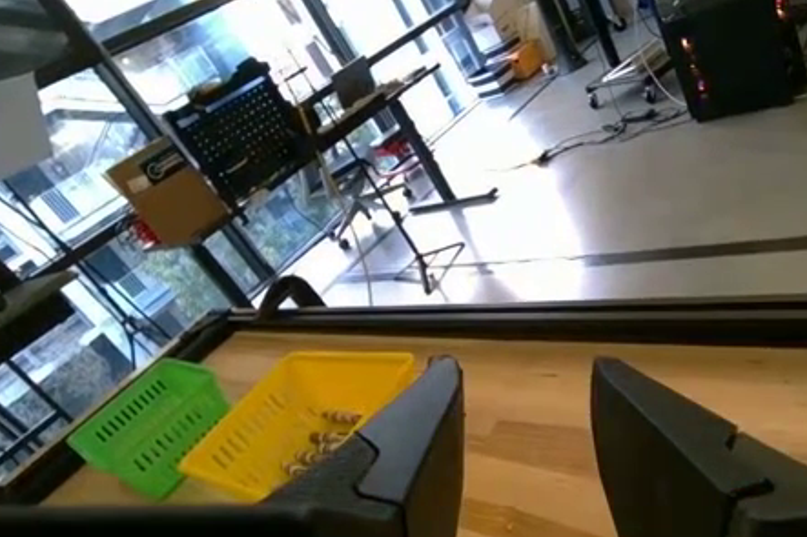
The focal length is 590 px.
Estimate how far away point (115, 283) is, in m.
3.399
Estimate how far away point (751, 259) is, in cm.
183.2
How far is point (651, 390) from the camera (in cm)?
9.0
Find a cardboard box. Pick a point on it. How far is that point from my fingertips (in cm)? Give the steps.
Where the fingertips would meet: at (537, 382), depth ~ 10.9 cm
Cardboard box: at (166, 190), depth ~ 223.0 cm
Ahead = object depth - fingertip depth = 223.0 - 10.9 = 212.1 cm
Right of the fingertips ~ -120.2 cm
Down from the fingertips ~ -36.6 cm
Distance = sqrt(ahead**2 + right**2 + down**2) = sqrt(212.1**2 + (-120.2)**2 + (-36.6)**2) = 246.5 cm
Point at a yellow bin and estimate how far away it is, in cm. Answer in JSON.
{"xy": [319, 381], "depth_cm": 45.0}
